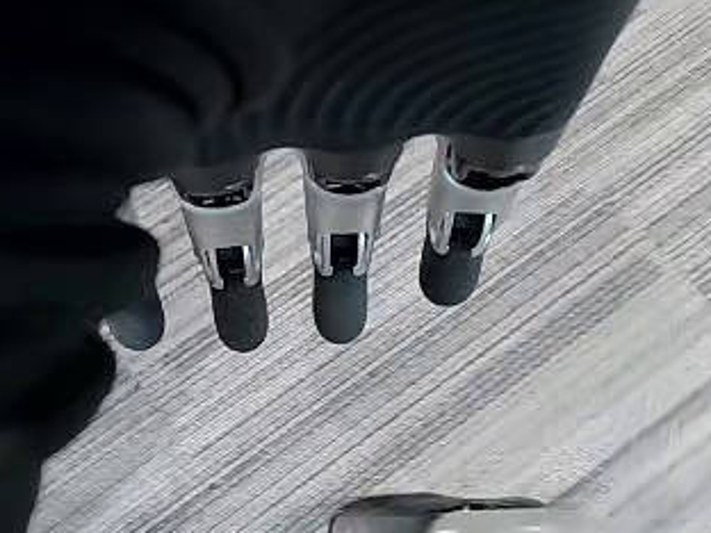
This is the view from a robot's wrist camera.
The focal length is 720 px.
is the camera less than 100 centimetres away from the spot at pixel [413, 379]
yes
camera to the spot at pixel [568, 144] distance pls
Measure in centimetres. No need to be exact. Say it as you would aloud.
sixty-nine centimetres
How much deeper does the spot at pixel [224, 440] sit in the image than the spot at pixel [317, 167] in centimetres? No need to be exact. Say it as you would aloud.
forty-two centimetres
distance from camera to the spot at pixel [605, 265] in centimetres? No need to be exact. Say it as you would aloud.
sixty-six centimetres
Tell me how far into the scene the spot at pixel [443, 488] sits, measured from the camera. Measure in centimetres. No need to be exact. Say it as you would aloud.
fifty-eight centimetres
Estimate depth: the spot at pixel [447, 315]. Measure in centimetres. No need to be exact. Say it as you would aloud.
sixty-three centimetres
